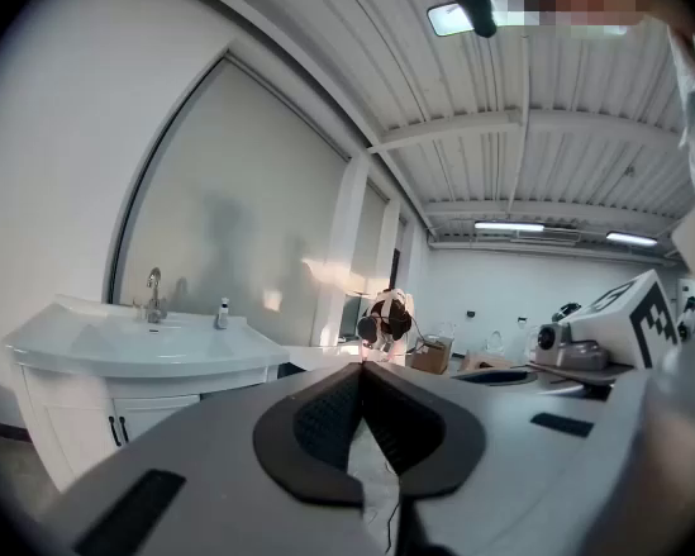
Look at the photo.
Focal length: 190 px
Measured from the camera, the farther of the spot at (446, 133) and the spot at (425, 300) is the spot at (425, 300).
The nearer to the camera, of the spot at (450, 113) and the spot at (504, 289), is the spot at (450, 113).
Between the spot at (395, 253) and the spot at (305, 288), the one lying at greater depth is the spot at (395, 253).
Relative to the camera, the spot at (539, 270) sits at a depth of 2.60 m.
